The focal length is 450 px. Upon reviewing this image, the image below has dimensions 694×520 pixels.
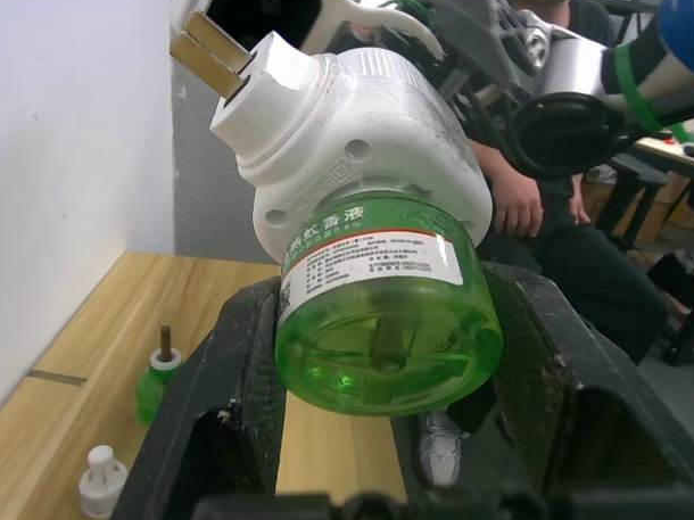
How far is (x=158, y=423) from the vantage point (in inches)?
2.42

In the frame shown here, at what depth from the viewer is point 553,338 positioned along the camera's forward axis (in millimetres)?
66

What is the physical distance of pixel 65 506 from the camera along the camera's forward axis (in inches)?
11.87

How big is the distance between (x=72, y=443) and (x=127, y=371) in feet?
0.268

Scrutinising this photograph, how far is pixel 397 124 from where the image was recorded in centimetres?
9.4

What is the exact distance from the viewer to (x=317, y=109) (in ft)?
0.325

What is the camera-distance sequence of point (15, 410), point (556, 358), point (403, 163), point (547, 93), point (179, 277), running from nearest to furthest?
point (556, 358) → point (403, 163) → point (547, 93) → point (15, 410) → point (179, 277)

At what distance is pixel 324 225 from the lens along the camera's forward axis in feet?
0.289

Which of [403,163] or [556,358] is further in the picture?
[403,163]

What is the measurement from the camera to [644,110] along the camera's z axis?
0.246 metres

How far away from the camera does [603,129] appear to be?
25.9 centimetres

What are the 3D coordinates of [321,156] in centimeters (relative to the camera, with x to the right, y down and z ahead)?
(-0.6, -2.3, 9.9)

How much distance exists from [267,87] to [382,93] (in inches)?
1.01

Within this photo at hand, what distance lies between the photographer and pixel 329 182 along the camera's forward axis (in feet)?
0.329

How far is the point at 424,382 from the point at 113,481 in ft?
1.000

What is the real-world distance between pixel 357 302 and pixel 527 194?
859 millimetres

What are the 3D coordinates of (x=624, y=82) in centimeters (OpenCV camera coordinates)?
(15.4, -9.9, 24.5)

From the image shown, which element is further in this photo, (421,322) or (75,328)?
(75,328)

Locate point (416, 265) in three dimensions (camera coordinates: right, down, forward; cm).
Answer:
(1.2, 0.1, 7.6)

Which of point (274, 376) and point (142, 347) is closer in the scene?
point (274, 376)

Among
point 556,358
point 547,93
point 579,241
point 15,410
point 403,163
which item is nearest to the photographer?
point 556,358

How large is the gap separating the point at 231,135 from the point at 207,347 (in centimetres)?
5.3

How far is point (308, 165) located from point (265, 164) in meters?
0.010
